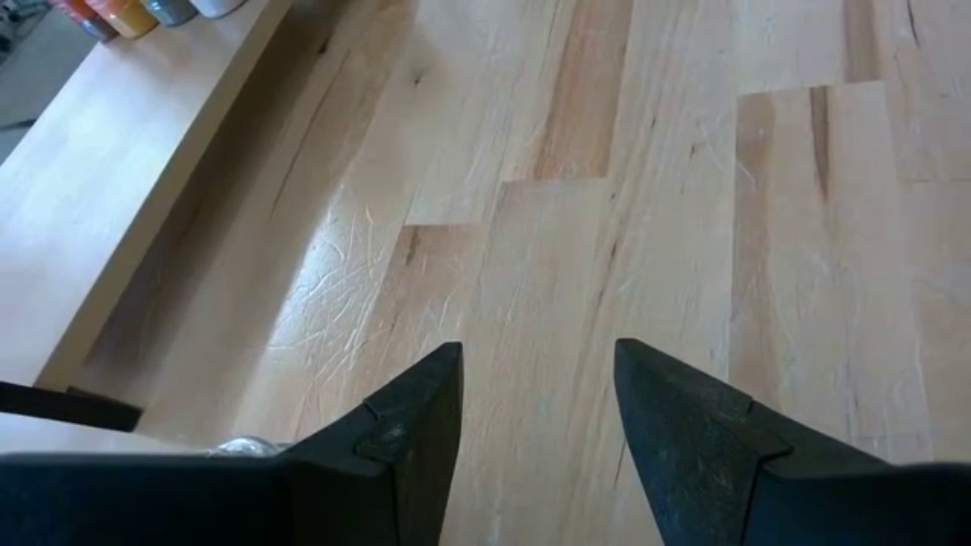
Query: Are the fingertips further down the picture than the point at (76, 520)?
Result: No.
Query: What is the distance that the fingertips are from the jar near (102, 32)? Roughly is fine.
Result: About 420 millimetres.
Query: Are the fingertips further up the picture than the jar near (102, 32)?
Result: No.
